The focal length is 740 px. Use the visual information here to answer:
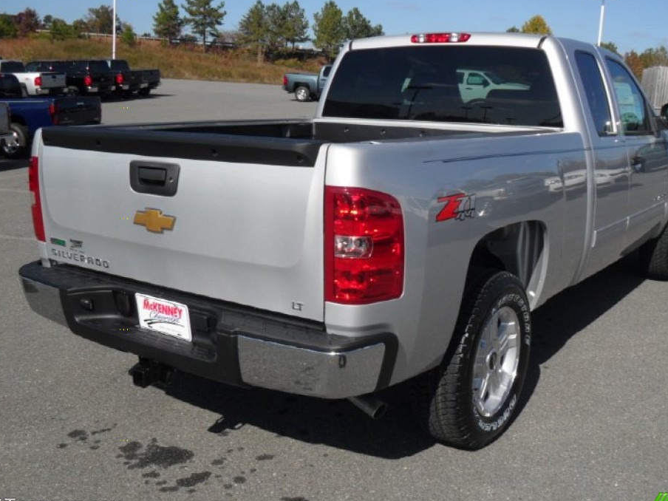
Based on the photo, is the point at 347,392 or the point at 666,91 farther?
the point at 666,91

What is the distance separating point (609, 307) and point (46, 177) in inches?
168

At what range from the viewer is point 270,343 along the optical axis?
9.01ft

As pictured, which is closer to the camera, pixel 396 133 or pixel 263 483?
pixel 263 483

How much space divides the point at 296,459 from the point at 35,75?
24902 millimetres

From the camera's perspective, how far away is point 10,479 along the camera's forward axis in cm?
321

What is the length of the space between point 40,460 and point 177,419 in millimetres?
689

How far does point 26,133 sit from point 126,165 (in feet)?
36.7

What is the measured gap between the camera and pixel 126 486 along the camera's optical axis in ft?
10.4

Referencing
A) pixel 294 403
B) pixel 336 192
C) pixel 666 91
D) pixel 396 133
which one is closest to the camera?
pixel 336 192

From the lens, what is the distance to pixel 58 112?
1359 centimetres

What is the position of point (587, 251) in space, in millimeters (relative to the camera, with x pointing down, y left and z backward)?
(7, -1499, -4335)

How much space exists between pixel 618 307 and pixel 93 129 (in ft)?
13.9

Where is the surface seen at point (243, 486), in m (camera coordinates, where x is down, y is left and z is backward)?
(1.01, 0.39, -3.18)

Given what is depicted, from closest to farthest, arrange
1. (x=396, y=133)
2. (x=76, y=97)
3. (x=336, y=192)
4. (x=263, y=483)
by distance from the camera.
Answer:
(x=336, y=192)
(x=263, y=483)
(x=396, y=133)
(x=76, y=97)

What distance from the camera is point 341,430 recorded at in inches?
146

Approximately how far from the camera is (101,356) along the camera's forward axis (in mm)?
4610

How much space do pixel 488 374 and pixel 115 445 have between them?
181cm

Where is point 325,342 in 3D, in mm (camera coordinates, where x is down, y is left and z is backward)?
(336, 31, -2694)

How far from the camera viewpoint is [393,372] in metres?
2.86

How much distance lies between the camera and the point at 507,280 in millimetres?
3438

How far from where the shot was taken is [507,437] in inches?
144

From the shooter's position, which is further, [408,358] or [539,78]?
[539,78]
